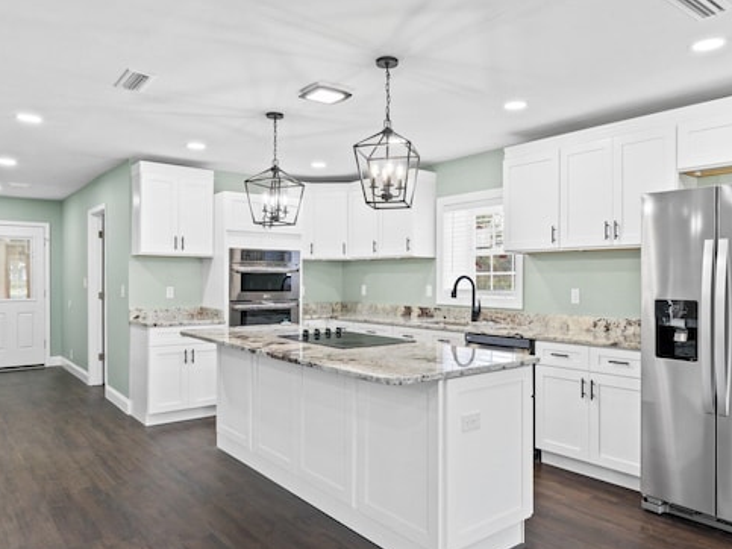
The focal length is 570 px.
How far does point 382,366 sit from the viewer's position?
2623 millimetres

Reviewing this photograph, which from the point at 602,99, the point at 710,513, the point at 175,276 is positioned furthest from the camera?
the point at 175,276

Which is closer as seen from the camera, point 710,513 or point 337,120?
point 710,513

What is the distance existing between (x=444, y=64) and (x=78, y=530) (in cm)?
327

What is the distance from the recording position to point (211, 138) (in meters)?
4.93

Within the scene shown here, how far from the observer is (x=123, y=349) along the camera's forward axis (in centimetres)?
599

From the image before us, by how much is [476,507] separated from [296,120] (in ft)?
9.97

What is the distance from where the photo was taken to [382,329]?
18.6ft

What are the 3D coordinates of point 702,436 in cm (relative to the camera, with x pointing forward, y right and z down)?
(296, 182, 87)

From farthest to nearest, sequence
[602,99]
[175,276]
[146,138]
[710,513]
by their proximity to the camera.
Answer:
1. [175,276]
2. [146,138]
3. [602,99]
4. [710,513]

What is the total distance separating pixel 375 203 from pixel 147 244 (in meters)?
3.32

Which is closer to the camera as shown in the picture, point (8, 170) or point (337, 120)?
point (337, 120)

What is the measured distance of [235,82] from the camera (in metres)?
3.54

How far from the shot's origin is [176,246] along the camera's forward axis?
18.6 ft

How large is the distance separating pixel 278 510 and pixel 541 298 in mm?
2764

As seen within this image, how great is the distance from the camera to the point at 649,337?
3.20 meters

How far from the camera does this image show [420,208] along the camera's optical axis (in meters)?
5.78

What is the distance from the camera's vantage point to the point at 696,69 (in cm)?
317

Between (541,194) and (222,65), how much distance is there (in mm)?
2537

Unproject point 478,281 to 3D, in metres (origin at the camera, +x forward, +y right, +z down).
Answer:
(5.50, 1.10, 0.07)

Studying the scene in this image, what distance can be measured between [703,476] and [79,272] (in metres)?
7.58

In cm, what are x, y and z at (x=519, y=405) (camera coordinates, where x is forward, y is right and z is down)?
(283, 78, 67)

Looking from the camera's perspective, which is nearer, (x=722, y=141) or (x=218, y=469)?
(x=722, y=141)
